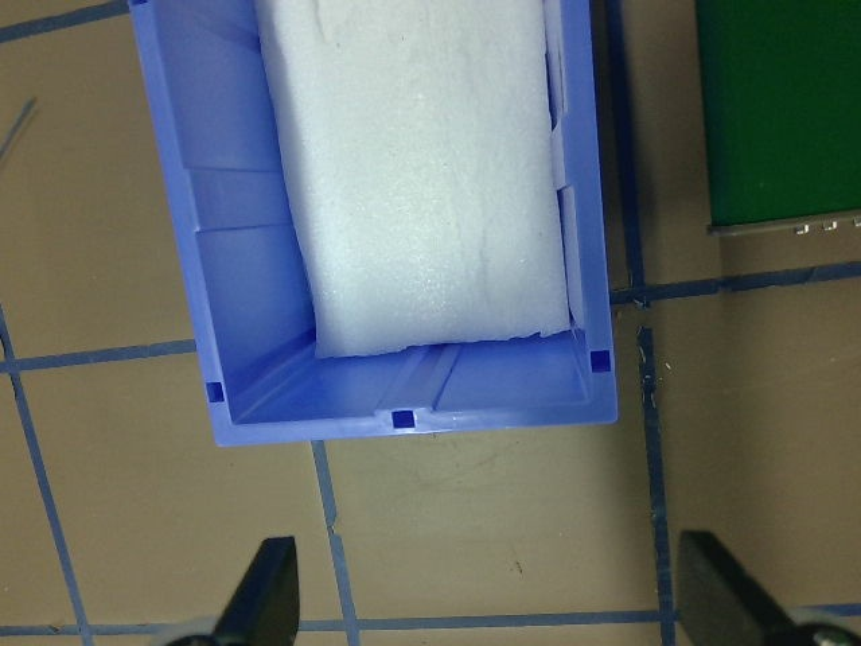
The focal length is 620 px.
Operator: Find the left/right offset of the bin at (x=271, y=393) relative to the tips of the gripper.
Robot: left by 10.7 cm
Operator: Compute the distance along the gripper's forward axis from the finger tips to the bin at (x=271, y=393).
Robot: 19.4 cm
